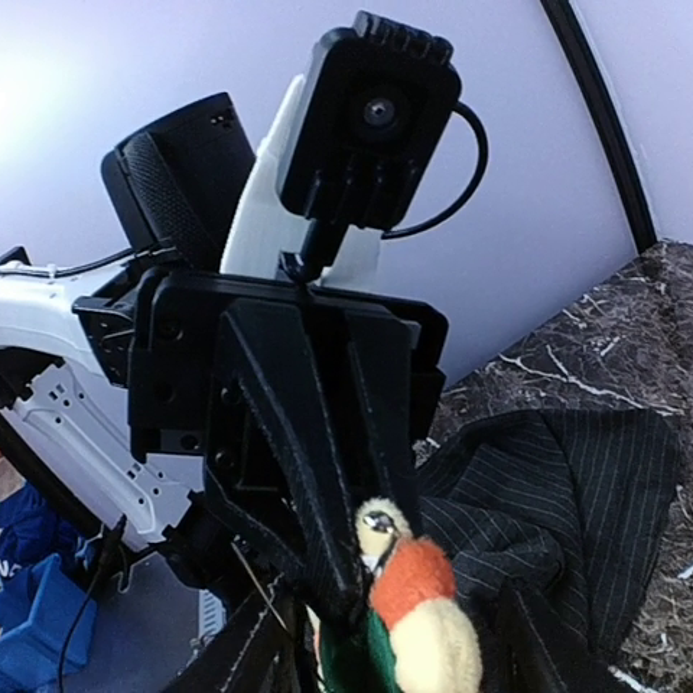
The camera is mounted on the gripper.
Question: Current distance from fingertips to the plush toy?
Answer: Approximately 3.2 cm

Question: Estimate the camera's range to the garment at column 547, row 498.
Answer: Approximately 39.5 cm

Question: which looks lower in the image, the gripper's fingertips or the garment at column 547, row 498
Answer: The gripper's fingertips

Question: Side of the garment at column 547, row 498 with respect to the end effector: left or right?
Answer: Right

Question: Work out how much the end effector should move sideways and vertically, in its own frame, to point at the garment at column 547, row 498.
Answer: Right: 12.8 cm, down: 20.0 cm

